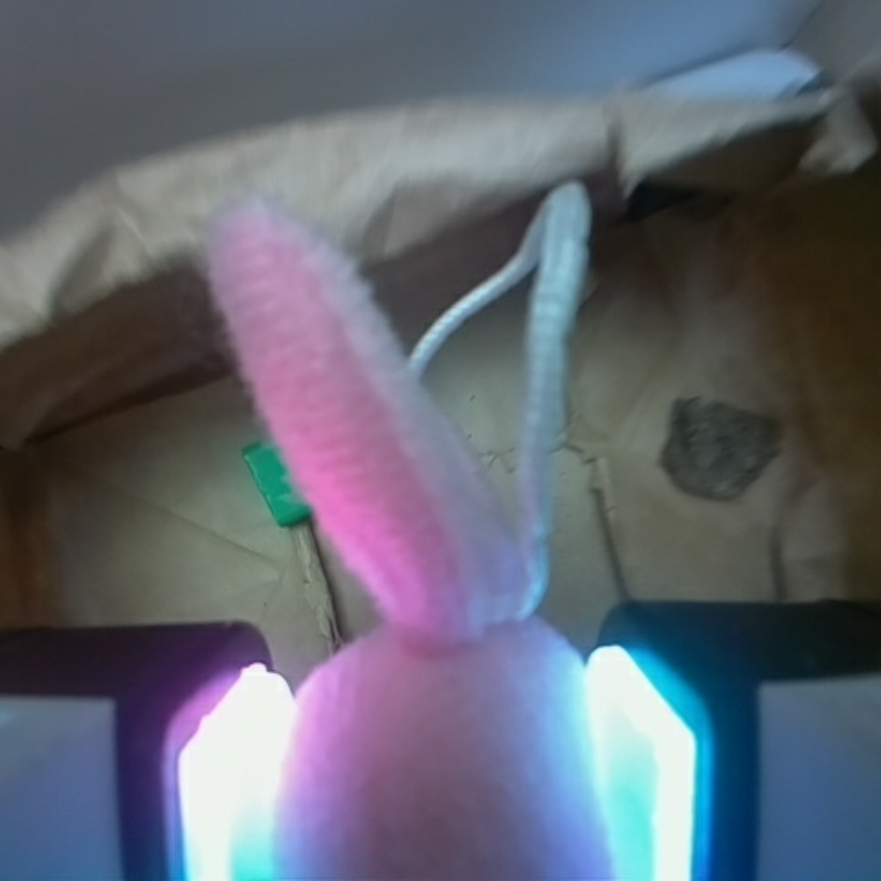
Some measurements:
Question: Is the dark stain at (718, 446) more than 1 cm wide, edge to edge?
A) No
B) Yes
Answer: B

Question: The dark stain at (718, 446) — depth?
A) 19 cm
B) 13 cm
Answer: A

